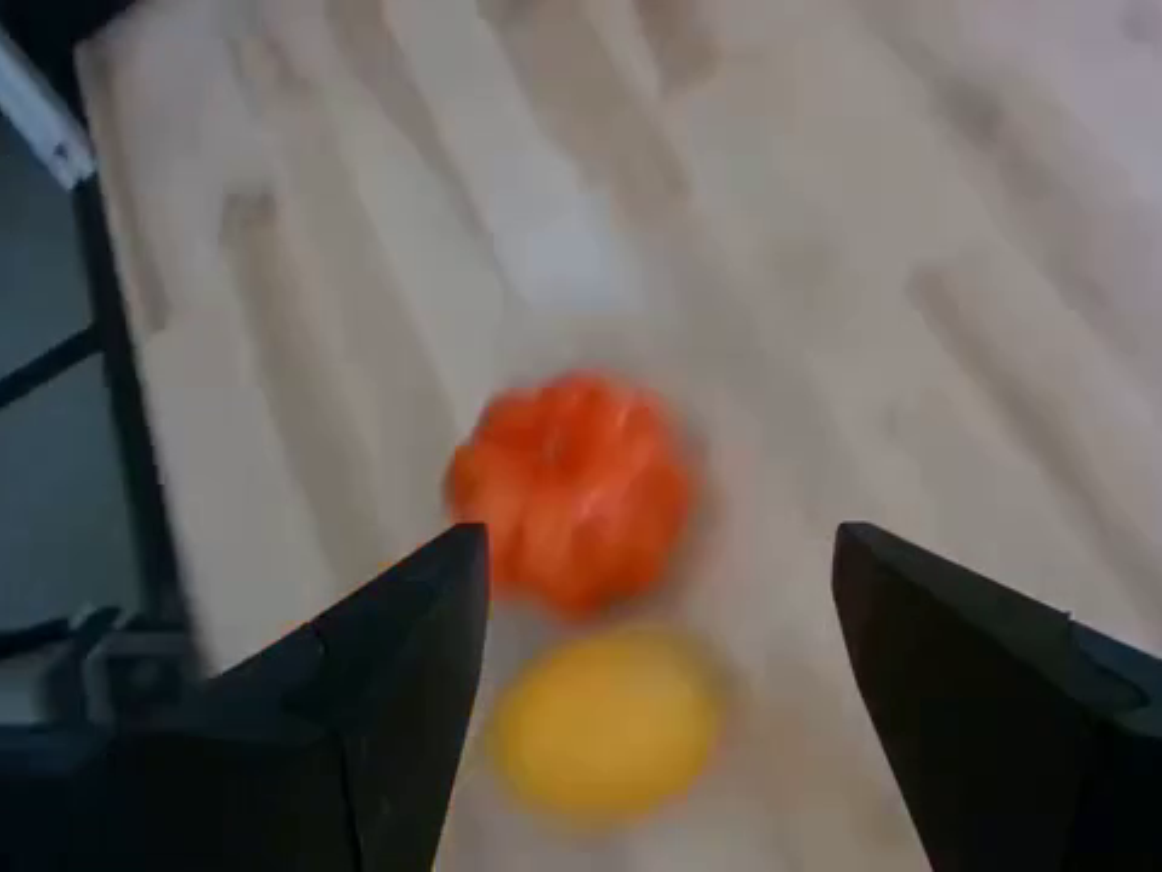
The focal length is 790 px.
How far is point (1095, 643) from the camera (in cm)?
7.1
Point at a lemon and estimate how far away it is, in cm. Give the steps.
Location: (606, 718)
Opposite edges: (504, 780), (712, 676)
Apparent size = sqrt((712 - 504)^2 + (780 - 676)^2) = 233 px
True size: about 6.7 cm
Distance from the camera = focal length * true size / apparent size = 790 * 6.7 / 233 = 22.7 cm
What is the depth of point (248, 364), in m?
0.37
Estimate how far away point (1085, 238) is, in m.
0.28
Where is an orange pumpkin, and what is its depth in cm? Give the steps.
Location: (570, 475)
Opposite edges: (527, 390), (621, 598)
Apparent size = sqrt((621 - 527)^2 + (598 - 390)^2) = 228 px
True size: about 7.2 cm
Distance from the camera = focal length * true size / apparent size = 790 * 7.2 / 228 = 24.9 cm
